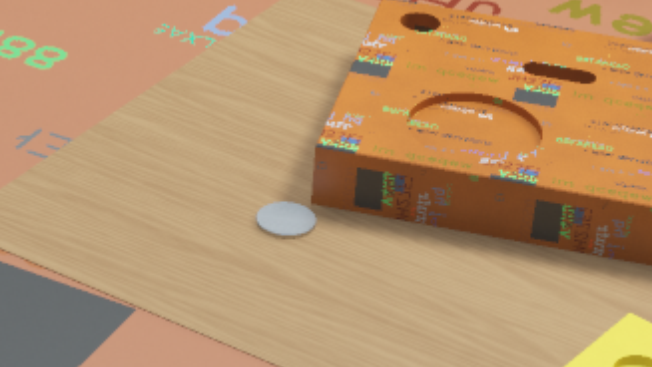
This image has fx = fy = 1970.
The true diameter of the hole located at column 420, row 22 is 1.6cm.
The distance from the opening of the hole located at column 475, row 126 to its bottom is 0.4cm.
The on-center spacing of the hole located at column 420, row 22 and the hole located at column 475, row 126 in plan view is 8.2cm.
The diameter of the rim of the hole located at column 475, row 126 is 5.1cm.
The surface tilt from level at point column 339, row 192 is 90°.
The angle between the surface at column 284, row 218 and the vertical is 90°.
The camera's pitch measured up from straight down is 58°.
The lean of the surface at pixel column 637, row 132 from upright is 90°.
